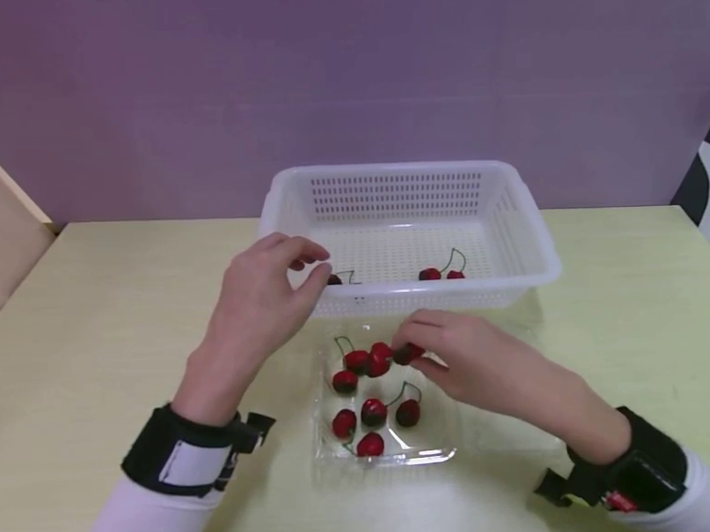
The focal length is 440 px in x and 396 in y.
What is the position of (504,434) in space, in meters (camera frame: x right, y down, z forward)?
(0.144, 0.180, 0.407)

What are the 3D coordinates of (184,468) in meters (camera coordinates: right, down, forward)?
(-0.117, 0.155, 0.320)

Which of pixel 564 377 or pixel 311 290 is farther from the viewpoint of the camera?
pixel 311 290

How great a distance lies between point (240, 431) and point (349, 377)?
0.145 metres

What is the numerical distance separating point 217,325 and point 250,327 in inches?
1.08

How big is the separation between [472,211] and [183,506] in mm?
537

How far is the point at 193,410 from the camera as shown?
334 mm

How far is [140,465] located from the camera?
324mm

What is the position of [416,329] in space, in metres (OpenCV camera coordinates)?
(0.051, 0.058, 0.357)

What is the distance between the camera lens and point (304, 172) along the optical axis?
635mm

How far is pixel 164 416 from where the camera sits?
33.9 centimetres

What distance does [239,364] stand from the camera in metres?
0.343

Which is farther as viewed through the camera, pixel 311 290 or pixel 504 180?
pixel 504 180

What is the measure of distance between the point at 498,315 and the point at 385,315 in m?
0.143

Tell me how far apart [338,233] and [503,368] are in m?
0.413

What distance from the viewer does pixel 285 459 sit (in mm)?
442

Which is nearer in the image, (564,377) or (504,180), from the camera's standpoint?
(564,377)

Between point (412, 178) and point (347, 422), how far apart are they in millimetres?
383

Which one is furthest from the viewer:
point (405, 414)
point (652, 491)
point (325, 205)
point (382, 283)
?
point (325, 205)

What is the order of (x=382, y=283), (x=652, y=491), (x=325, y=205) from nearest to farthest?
(x=652, y=491) → (x=382, y=283) → (x=325, y=205)

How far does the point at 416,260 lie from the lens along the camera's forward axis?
0.628 meters

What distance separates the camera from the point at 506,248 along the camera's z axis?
595mm

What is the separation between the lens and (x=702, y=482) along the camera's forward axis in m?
0.289
